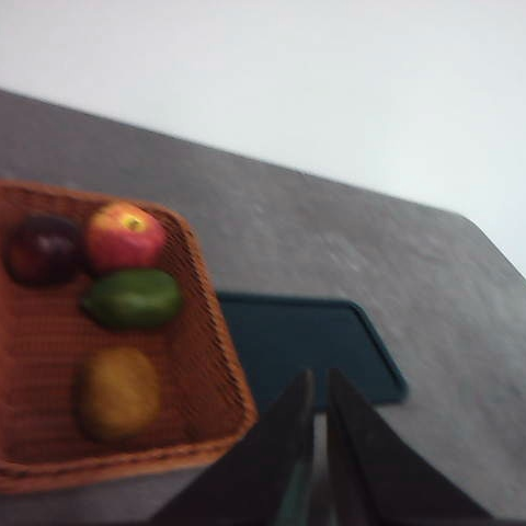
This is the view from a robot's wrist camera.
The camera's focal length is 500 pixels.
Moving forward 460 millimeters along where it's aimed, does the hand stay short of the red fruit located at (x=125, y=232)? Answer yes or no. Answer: no
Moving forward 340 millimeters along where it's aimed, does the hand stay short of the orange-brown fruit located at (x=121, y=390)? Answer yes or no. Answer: no
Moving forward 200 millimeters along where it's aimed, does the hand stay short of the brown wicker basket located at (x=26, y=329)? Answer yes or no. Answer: yes
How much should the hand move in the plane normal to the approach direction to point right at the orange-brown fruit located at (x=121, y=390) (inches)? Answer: left 5.7 inches; down 5.5 inches
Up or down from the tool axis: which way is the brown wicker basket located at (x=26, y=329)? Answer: down
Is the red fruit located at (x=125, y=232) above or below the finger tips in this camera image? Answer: above
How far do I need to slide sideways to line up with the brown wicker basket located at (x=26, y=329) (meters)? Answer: left 0.241 meters
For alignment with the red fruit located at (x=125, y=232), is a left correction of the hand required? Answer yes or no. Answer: yes
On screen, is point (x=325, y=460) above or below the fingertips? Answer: below
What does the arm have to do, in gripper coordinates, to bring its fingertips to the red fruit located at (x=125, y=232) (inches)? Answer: left 7.1 inches; down 2.4 inches; forward 13.0 inches
